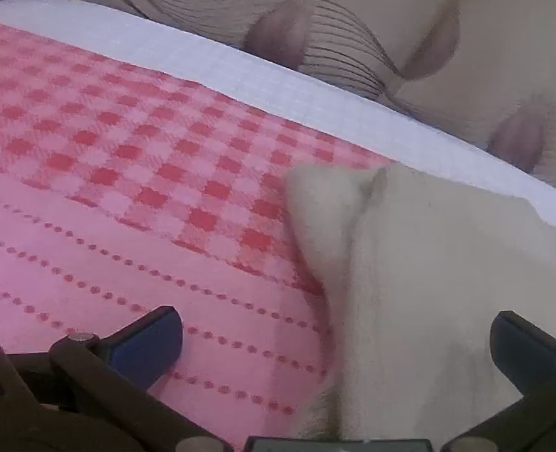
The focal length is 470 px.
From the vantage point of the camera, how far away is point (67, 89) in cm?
26.6

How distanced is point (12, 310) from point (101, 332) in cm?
3.2

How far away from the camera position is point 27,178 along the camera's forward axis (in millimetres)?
192

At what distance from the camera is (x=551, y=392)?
0.231 feet

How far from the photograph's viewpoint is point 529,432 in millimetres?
62

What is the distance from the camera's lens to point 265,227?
0.732 ft

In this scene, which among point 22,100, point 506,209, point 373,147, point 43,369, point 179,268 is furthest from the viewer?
point 373,147

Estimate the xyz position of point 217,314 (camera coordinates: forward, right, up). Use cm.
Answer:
(17.1, -2.3, -3.3)

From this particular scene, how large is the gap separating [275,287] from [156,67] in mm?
215

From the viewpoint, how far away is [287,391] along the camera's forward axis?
154mm

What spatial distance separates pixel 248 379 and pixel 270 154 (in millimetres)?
159

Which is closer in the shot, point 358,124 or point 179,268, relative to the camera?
point 179,268

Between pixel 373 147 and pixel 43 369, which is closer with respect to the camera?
pixel 43 369

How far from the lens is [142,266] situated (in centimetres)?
17.9

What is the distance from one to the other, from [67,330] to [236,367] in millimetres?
59

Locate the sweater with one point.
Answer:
(470, 272)

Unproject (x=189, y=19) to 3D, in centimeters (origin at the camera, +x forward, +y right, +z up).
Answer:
(40.8, -8.8, 19.2)

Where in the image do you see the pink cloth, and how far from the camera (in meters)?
[31, 172], 0.197 meters

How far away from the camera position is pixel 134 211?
20.1cm
